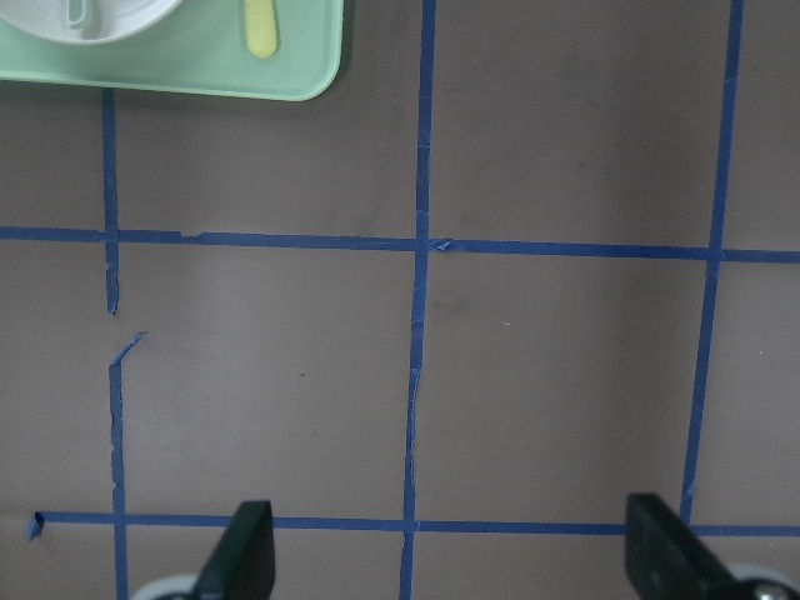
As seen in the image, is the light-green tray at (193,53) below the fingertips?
No.
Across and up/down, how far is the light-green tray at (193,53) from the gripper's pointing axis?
Move 174 millimeters to the left and 217 millimeters up.
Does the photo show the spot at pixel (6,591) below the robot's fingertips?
Yes.
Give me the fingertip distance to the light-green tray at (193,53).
Around 410 millimeters, I'd say.
